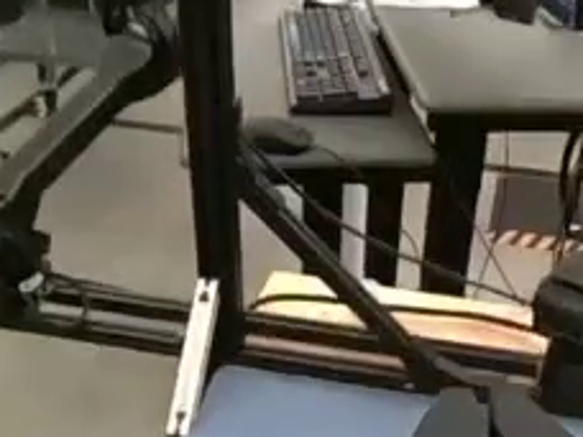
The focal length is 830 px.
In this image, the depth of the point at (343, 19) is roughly 178.0 cm.
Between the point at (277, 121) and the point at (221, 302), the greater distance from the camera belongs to the point at (277, 121).
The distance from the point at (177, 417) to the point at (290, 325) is 18.9 cm.
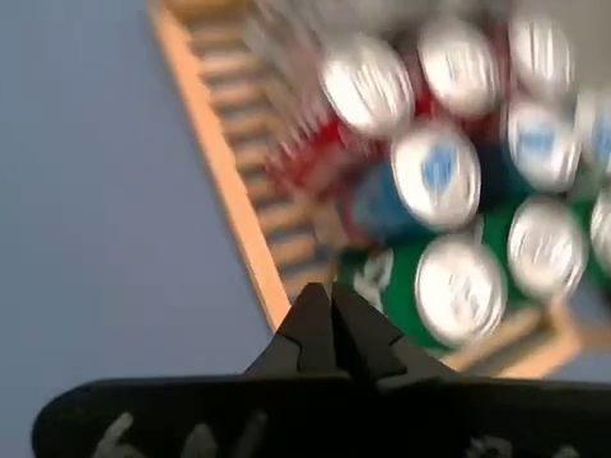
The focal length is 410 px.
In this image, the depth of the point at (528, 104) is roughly 24.1 cm.
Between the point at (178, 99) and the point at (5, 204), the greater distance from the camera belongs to the point at (178, 99).
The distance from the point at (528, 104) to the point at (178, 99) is 24.5 cm.
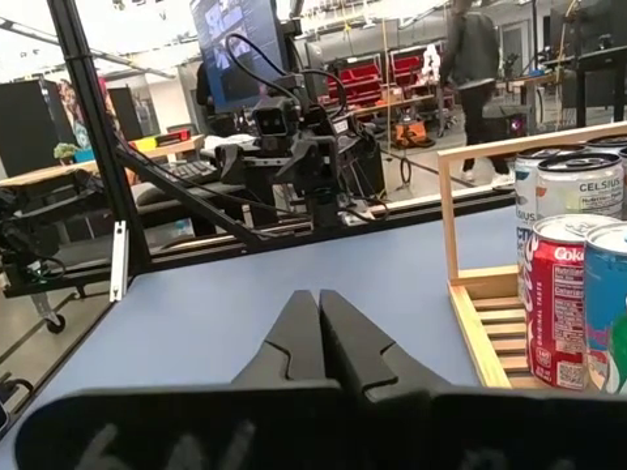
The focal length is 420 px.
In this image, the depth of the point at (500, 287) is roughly 50.8 cm.
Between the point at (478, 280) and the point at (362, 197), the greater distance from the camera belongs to the point at (362, 197).
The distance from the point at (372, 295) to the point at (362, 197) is 31.8 cm.
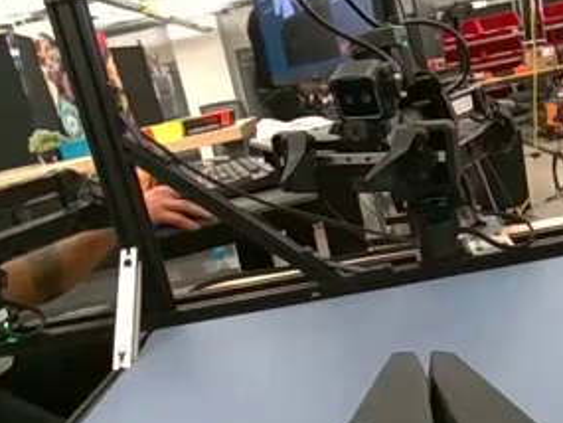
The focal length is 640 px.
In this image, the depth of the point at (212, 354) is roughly 72.3 cm.
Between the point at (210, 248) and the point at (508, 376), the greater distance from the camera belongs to the point at (210, 248).
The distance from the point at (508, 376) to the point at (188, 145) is 248.7 cm.
